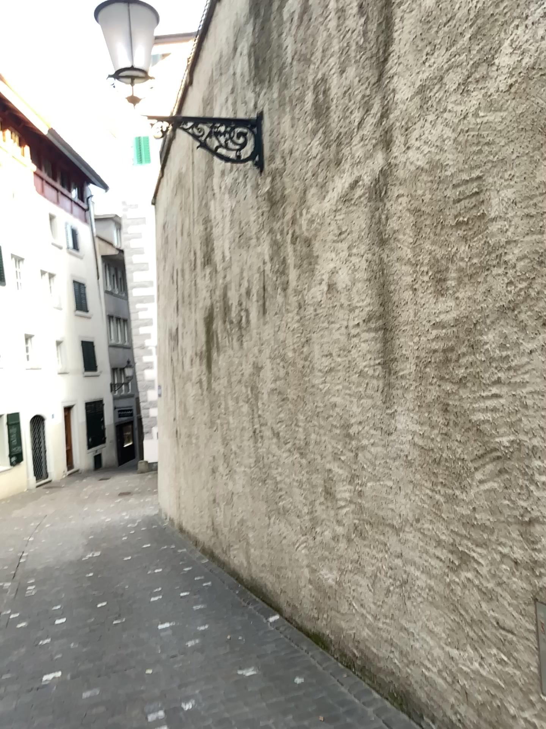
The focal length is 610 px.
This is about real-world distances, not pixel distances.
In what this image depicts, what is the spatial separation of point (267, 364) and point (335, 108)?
80.6 inches

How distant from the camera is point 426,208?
2381 mm

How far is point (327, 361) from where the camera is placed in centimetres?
344

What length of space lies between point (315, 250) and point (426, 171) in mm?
1221

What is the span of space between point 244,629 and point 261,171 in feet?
11.2

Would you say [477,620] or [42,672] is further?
[42,672]

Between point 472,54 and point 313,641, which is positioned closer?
point 472,54

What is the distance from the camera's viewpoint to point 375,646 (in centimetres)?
301

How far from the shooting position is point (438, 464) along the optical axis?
7.77 ft

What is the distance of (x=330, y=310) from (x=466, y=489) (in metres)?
1.44

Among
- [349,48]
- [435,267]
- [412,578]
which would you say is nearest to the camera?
[435,267]

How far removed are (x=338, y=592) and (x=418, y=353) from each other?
1675 millimetres

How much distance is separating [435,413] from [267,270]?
8.05ft

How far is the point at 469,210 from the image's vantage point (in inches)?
83.1

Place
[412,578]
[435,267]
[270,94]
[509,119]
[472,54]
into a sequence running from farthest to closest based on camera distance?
[270,94] → [412,578] → [435,267] → [472,54] → [509,119]

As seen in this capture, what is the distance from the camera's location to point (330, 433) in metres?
3.45

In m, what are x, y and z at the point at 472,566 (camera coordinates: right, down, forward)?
(0.72, 0.75, 2.17)

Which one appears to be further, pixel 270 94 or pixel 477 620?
pixel 270 94

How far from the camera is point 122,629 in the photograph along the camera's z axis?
4688 mm

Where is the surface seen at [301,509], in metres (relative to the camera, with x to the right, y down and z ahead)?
(0.20, 1.01, 4.00)

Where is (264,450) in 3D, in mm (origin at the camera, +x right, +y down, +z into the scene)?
(-58, 746, 4844)

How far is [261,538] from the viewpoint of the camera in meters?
4.99

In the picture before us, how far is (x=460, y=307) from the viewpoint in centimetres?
217
